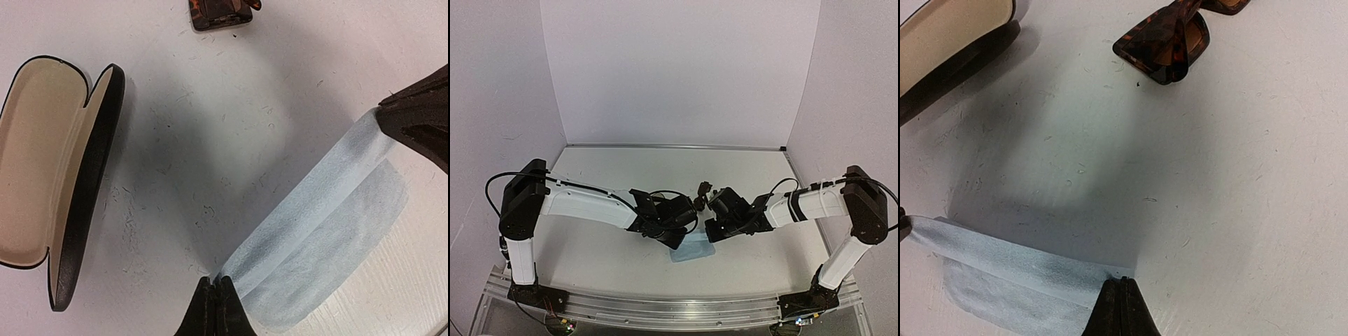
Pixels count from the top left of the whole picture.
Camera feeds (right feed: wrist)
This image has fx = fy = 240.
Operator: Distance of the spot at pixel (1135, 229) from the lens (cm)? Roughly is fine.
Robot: The spot at pixel (1135, 229) sits about 13 cm away.
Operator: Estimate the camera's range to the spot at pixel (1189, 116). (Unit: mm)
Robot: It's roughly 136 mm from the lens.
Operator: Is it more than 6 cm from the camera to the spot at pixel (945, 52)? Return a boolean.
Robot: true
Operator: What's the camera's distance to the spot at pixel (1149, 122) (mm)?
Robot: Looks like 137 mm.
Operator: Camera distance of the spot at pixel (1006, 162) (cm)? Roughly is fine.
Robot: Roughly 14 cm from the viewpoint.
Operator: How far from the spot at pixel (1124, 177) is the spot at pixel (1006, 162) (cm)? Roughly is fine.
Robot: Straight line: 8 cm.
